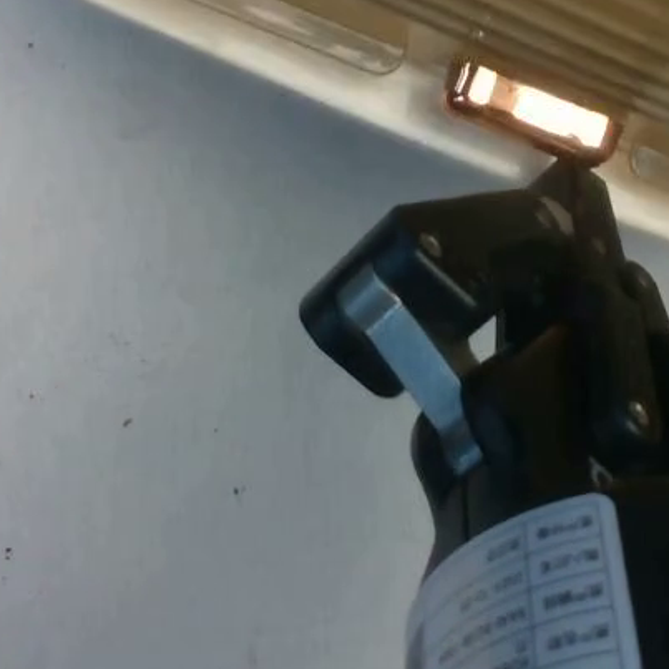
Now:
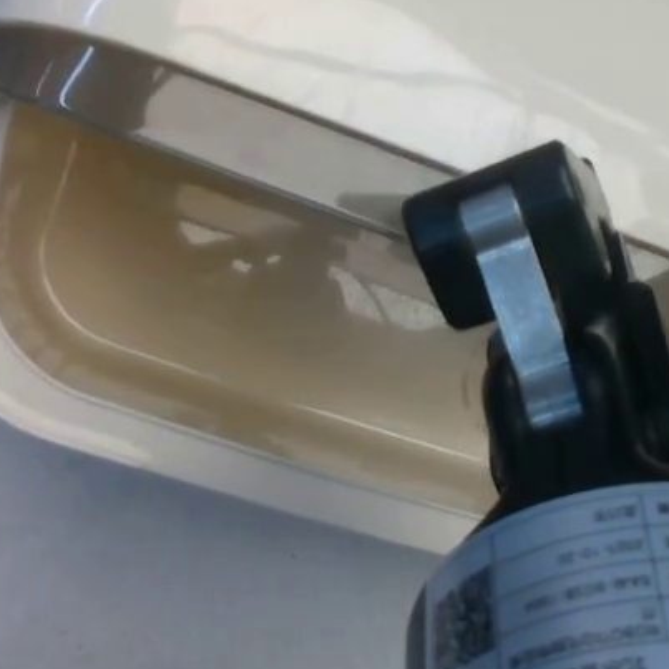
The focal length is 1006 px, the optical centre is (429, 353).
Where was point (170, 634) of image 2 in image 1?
[248, 357]
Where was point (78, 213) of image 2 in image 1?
out of view
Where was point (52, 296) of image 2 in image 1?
out of view
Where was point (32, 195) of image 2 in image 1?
out of view
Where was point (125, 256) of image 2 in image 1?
out of view
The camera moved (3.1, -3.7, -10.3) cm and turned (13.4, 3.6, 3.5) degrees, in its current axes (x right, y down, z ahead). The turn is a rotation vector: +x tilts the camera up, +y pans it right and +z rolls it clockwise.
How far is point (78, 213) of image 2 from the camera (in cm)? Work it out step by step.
In image 1: out of view, so can't triangulate
Depth by eye ≈ 47.3 cm
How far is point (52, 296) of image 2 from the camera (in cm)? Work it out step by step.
In image 1: out of view, so can't triangulate
Depth by eye ≈ 47.3 cm
